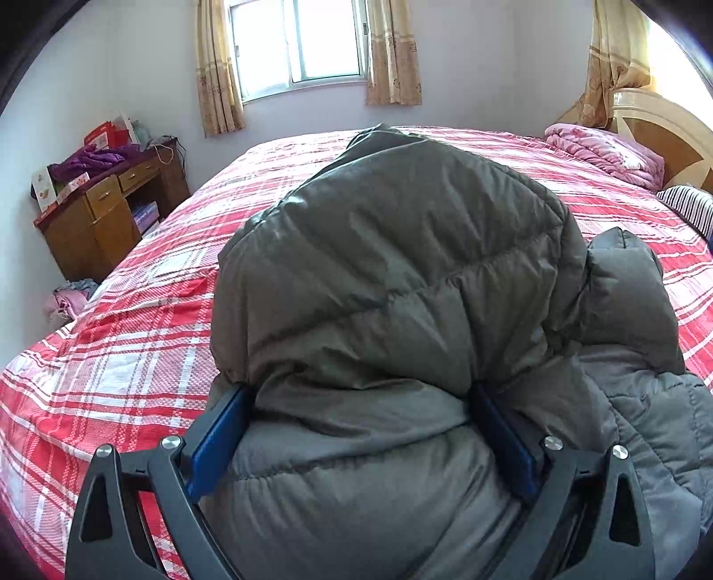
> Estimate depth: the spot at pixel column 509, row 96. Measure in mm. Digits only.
1489
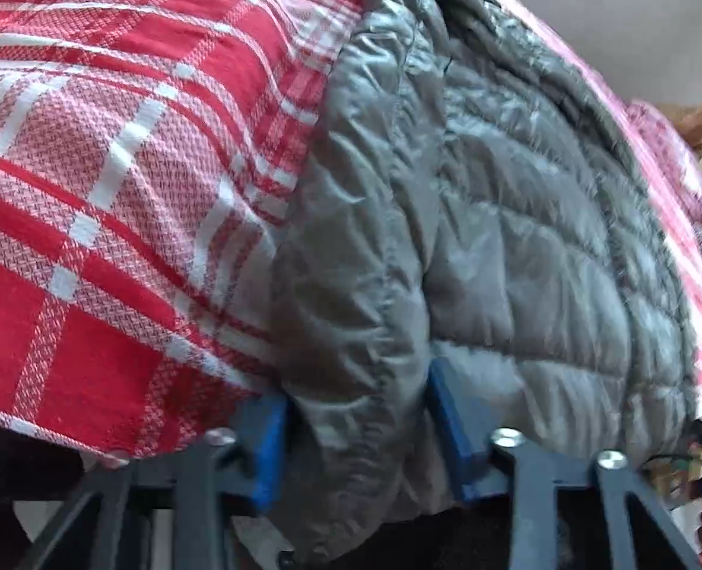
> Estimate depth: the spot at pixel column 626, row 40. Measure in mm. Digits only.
1488
